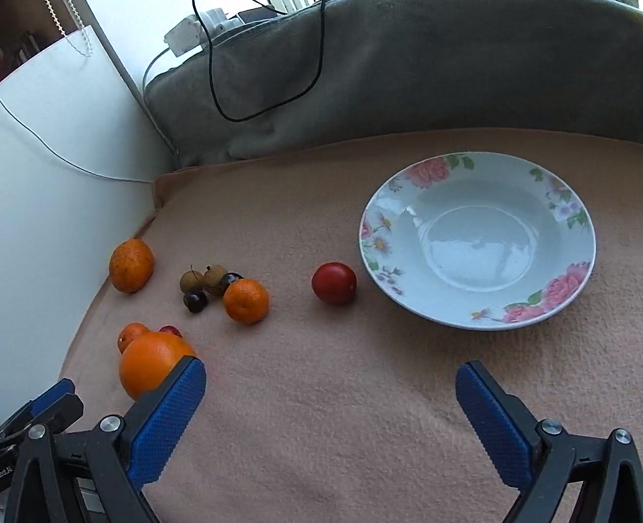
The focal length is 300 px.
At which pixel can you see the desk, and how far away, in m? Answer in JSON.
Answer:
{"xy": [327, 455], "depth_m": 0.151}

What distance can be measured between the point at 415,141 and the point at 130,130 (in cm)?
45.2

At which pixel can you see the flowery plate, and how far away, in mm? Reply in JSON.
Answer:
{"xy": [566, 284], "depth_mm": 139}

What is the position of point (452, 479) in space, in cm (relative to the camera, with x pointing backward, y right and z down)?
(-11.8, 6.9, 11.4)

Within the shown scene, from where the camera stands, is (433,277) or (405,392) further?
(433,277)

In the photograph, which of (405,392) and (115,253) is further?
(115,253)

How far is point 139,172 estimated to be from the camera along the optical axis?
440 mm

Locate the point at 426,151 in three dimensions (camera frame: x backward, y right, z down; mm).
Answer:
(-299, 113, -119)

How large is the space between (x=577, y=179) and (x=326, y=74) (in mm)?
285

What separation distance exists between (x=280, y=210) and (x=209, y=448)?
249 mm

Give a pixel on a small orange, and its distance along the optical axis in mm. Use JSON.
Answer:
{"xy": [247, 299], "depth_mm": 229}

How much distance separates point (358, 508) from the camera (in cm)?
12.4

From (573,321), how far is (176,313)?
13.67 inches

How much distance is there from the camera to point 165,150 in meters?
0.480

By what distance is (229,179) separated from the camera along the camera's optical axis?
434mm

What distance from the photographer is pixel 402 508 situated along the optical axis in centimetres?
11.6

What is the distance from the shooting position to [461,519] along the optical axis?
10.0 centimetres

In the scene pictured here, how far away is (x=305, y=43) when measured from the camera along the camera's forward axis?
27.0 centimetres

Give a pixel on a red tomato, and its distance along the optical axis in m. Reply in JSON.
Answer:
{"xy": [333, 282], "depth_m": 0.214}

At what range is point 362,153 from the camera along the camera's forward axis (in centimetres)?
34.2
